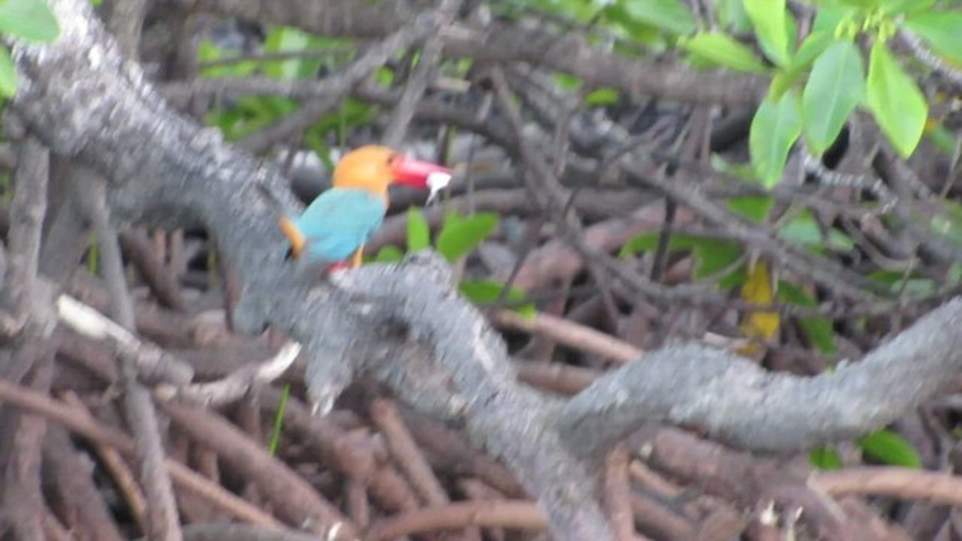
**Question:** Please determine how far apart the green leaf @ (895,101) and the bird @ (355,205) are.
[A] 0.69 meters
[B] 0.33 meters
**Answer:** A

**Question:** Does the spot at pixel (405,465) appear closer to the camera than the bird @ (355,205) in this picture?
[A] No
[B] Yes
**Answer:** A

**Question:** What's the distance to the spot at pixel (335,9) from the camera position?
[A] 7.79 meters
[B] 4.23 meters
[C] 14.37 meters
[D] 2.29 meters
**Answer:** B

**Question:** what depth is the green leaf @ (895,101) at
[A] 8.32 meters
[B] 5.23 meters
[C] 3.28 meters
[D] 13.24 meters
**Answer:** C

**Question:** Report the depth value at the spot at pixel (346,175).
[A] 1.77 meters
[B] 3.37 meters
[C] 0.93 meters
**Answer:** B

